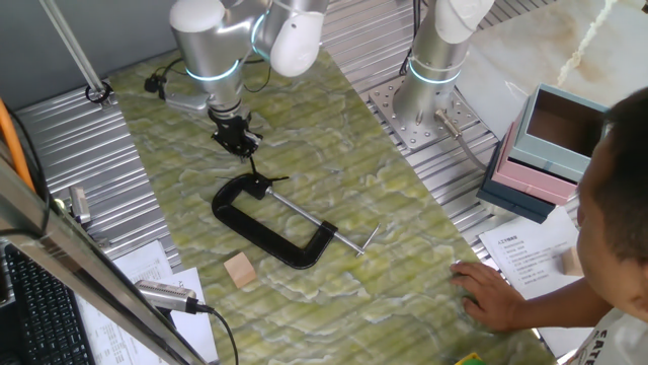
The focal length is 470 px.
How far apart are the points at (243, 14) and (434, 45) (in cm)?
43.9
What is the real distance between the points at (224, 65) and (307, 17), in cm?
19.3
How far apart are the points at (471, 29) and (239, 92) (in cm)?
50.7
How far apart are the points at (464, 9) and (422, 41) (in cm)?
13.5
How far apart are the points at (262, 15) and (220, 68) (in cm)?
12.8
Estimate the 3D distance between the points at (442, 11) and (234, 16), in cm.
41.4
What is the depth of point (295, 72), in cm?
84.2
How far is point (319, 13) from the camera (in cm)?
78.6
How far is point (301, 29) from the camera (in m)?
0.79
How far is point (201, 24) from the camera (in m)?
0.79
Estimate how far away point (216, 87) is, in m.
0.90
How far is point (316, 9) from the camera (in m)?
0.78
